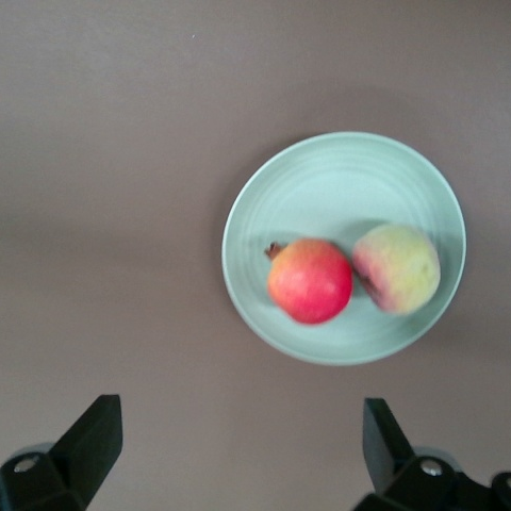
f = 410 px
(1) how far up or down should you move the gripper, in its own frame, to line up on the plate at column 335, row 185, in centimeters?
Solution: 10.0 cm up
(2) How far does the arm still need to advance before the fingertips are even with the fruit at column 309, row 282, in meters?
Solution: approximately 0.193 m
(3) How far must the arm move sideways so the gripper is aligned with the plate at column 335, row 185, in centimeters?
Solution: 7.2 cm to the right
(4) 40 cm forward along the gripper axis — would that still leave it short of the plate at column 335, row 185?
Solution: nope
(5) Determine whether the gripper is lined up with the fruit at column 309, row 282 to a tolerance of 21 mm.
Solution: nope
